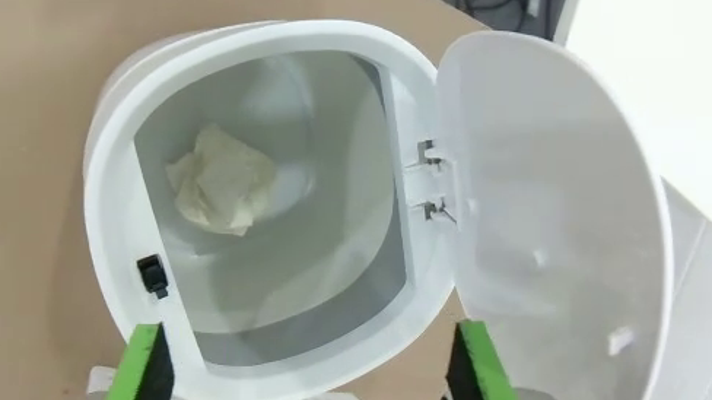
In this wrist-camera image, is the white bin located at [120, 161] closer to the camera than the crumpled paper located at [222, 180] or farther from it?
Closer.
Looking at this image, is the crumpled paper located at [222, 180] too wide for a gripper whose fingers open to 2.2cm? (Y/N)
Y.
which way must the white bin located at [120, 161] travel sideways to end up centred in the photo?
Right.
